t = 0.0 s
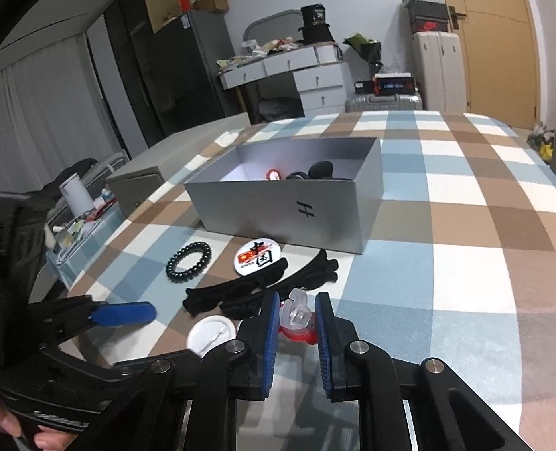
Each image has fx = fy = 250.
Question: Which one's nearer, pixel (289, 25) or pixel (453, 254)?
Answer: pixel (453, 254)

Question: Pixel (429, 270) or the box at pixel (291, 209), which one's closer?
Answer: pixel (429, 270)

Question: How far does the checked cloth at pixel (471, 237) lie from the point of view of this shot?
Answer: 15.9cm

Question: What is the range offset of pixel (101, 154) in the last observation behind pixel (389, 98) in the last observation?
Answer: 136.7cm

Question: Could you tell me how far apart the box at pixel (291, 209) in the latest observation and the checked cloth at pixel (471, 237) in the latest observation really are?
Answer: 15.5cm

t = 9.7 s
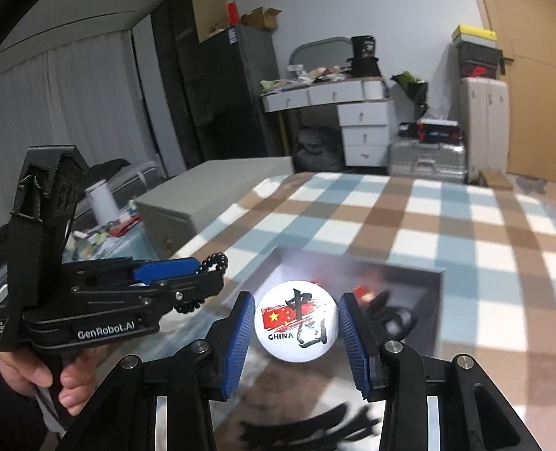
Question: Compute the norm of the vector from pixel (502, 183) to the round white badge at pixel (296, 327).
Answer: 145.3cm

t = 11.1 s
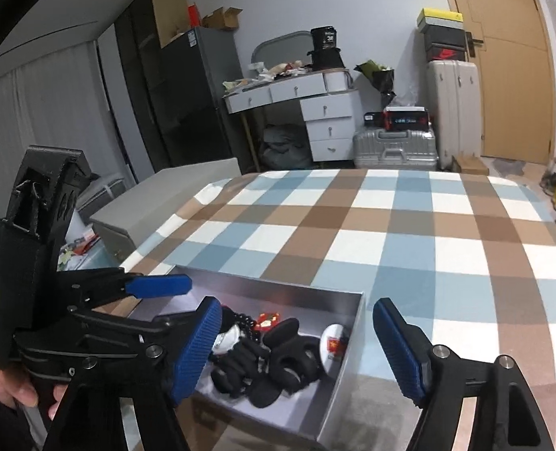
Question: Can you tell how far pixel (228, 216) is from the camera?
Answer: 44.7cm

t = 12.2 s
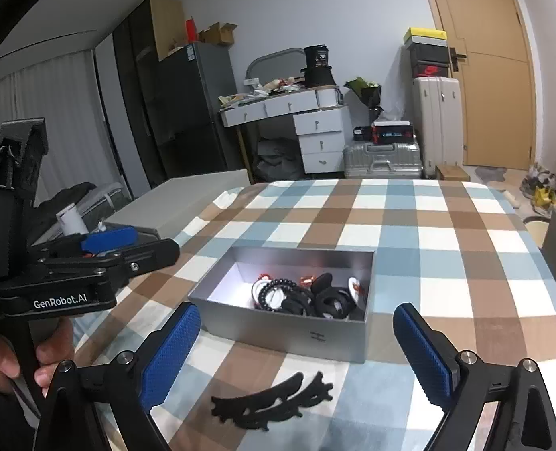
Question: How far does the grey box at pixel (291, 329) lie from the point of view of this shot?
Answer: 20.0cm

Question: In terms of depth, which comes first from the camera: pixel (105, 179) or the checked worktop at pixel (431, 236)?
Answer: the checked worktop at pixel (431, 236)

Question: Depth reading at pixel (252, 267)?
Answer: 32.0cm

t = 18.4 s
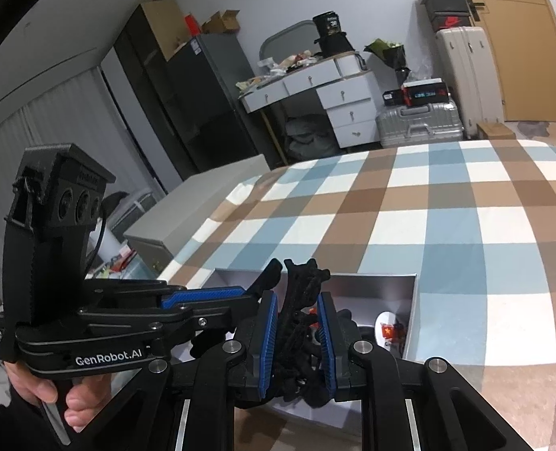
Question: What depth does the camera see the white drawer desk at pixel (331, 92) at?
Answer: 140.8cm

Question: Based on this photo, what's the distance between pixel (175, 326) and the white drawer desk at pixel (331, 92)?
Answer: 163.5cm

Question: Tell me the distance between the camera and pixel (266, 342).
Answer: 8.1cm

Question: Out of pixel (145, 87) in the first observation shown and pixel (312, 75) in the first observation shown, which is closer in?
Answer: pixel (312, 75) in the first observation shown

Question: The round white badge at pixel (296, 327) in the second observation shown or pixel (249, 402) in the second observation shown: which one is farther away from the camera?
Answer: pixel (249, 402) in the second observation shown

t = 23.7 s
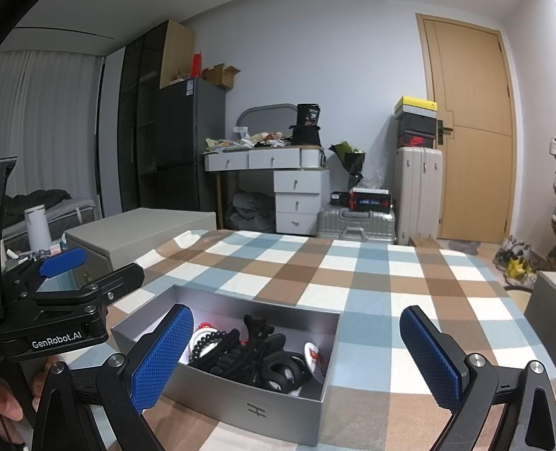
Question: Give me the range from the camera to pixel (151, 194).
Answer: 230.2cm

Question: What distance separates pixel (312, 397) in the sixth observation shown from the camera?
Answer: 16.8cm

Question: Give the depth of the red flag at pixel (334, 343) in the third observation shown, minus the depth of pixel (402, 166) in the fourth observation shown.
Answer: -112.1cm

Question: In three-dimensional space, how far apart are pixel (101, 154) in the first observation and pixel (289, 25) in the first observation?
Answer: 266.2cm

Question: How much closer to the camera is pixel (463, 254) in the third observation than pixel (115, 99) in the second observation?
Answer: 213.3cm

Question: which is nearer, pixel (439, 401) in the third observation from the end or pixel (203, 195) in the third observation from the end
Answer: pixel (439, 401) in the third observation from the end

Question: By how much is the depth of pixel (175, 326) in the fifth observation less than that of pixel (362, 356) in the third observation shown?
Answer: 6.0cm

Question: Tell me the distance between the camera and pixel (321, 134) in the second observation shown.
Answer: 192.2cm

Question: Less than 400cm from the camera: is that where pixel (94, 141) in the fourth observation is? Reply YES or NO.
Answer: YES

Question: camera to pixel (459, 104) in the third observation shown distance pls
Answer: 99.4cm

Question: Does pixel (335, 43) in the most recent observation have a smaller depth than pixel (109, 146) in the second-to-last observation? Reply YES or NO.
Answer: YES

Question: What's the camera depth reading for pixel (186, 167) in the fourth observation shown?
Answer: 227.9cm

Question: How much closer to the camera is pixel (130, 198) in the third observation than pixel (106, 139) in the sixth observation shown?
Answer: 173.3cm

